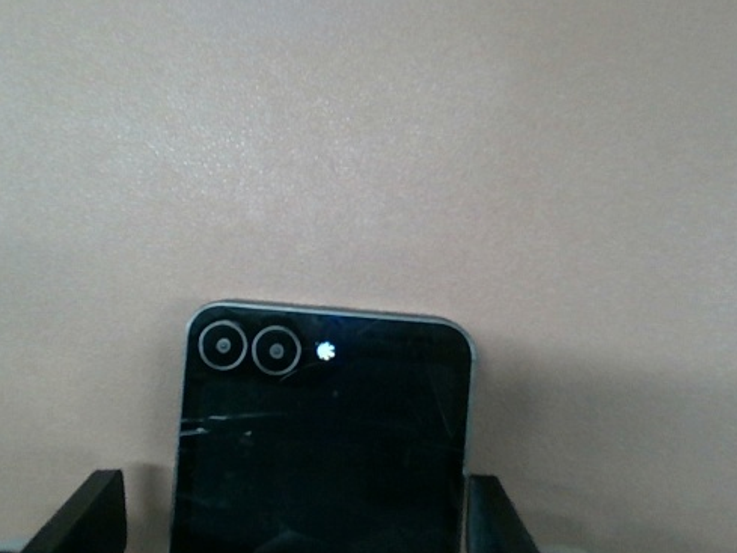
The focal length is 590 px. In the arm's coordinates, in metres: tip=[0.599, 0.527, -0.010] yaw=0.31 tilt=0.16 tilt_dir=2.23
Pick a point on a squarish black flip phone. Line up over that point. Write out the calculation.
Squarish black flip phone: at (321, 470)
Spot straight below the gripper: (301, 488)
Offset right in the image ~ 0.008 m
Offset up in the image ~ 0.011 m
Image right, in the arm's axes = (cos(yaw), sin(yaw)) = (cos(0.31), sin(0.31)) = (0.952, 0.305)
Image up, in the arm's axes = (-sin(yaw), cos(yaw)) = (-0.305, 0.952)
Move = offset right * image right + offset up * image up = 0.008 * (0.952, 0.305) + 0.011 * (-0.305, 0.952) = (0.004, 0.013) m
New position = tip + move = (0.599, 0.527) + (0.004, 0.013) = (0.603, 0.540) m
Distance to move = sqrt(0.004**2 + 0.013**2) = 0.014 m
Lined up already (within 0.02 m)? 0.014 < 0.02, so yes
